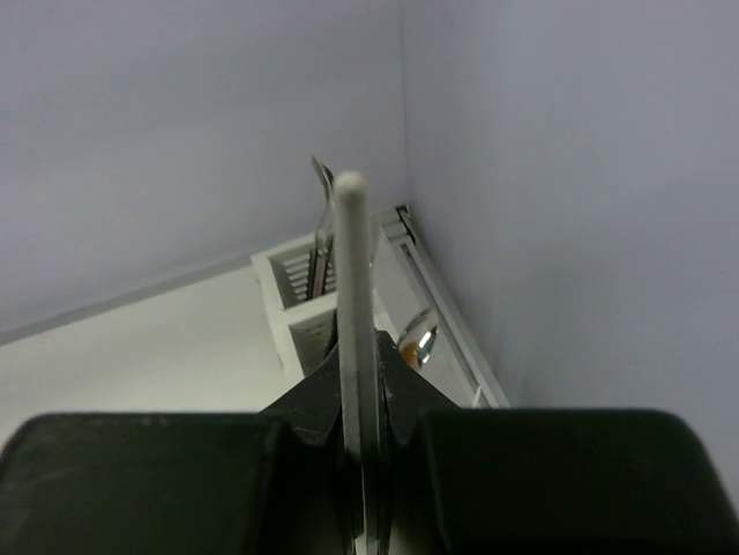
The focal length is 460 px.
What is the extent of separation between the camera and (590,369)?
359 millimetres

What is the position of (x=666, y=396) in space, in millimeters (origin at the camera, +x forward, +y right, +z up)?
(285, 191, -76)

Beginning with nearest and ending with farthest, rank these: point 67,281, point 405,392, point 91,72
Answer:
1. point 405,392
2. point 91,72
3. point 67,281

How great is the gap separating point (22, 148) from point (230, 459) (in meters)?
0.57

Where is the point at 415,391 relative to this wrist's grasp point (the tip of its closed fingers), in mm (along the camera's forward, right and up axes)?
(-58, 10, -2)

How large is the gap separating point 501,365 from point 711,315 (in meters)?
0.31

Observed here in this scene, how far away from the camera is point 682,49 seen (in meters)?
0.20

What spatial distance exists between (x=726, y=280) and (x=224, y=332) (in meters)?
0.52

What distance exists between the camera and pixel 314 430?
0.229 feet

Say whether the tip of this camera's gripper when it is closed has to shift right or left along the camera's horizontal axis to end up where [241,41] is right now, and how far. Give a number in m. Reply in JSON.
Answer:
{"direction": "left", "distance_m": 0.126}

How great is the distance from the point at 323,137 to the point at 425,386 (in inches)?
20.65

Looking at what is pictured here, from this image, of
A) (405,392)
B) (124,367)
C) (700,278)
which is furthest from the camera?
(124,367)

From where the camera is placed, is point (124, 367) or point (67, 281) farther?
point (67, 281)

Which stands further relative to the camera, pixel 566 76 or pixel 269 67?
pixel 269 67

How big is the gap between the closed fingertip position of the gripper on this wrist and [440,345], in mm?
422

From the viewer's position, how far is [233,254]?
0.67 metres

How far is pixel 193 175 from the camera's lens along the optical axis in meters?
0.56

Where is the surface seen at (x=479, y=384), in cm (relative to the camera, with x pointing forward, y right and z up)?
(53.0, 13.3, -12.7)

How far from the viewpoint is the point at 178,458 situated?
3.2cm

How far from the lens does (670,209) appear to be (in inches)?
9.33

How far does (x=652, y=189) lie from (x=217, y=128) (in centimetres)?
44.4

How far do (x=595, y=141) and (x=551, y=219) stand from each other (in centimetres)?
8.3

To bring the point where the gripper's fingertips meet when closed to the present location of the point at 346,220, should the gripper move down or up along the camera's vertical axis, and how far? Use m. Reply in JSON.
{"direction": "up", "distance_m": 0.029}

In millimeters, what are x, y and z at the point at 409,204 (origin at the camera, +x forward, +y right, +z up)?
(699, 67, 109)

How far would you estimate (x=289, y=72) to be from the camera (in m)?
0.50

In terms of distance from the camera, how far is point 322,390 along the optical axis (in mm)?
93

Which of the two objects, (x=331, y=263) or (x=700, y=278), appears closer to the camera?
(x=700, y=278)
